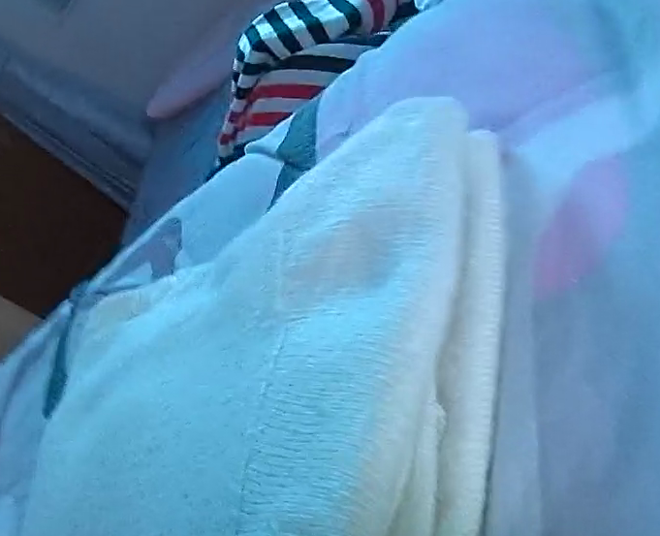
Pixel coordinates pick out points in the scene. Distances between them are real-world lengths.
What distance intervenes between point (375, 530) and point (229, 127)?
0.819 meters

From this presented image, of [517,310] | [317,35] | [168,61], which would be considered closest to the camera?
[517,310]

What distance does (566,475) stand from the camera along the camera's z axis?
0.448 ft

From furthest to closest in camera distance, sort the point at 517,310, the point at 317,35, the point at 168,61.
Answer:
the point at 168,61 > the point at 317,35 > the point at 517,310

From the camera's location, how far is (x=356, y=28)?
2.617 ft

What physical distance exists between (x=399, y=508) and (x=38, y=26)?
2.127 m

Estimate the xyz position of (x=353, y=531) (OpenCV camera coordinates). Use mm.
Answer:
(4, 44, 116)

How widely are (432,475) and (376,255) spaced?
0.058m

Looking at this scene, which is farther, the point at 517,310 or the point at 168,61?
the point at 168,61

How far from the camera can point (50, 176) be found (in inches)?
88.54

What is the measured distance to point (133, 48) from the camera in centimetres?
195.1

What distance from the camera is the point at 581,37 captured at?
0.709 ft

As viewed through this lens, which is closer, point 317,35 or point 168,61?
point 317,35

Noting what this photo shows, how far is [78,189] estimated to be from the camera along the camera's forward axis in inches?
89.34

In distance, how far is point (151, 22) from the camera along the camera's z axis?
6.195 feet

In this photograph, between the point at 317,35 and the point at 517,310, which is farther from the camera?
the point at 317,35

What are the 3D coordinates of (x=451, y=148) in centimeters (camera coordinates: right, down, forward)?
(3.3, -3.4, 19.7)

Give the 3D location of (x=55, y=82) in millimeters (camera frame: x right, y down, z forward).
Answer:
(-775, -565, 1955)

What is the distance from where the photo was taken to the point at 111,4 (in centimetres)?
185.7

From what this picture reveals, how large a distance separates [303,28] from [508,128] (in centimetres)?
64.8

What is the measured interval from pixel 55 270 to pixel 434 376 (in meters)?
2.654

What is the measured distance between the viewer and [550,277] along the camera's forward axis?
172 mm
